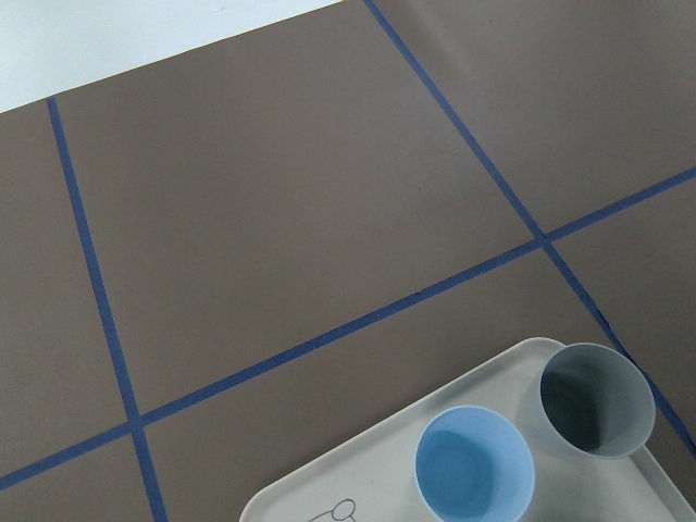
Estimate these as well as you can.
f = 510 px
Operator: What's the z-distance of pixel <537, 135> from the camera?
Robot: about 54.2 cm
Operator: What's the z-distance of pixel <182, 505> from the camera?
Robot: about 39.0 cm
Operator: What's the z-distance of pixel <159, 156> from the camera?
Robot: about 53.8 cm
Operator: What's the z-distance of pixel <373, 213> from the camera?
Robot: about 50.3 cm
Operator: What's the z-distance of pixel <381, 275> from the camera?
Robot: about 47.3 cm
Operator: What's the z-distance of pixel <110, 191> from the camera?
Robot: about 51.9 cm
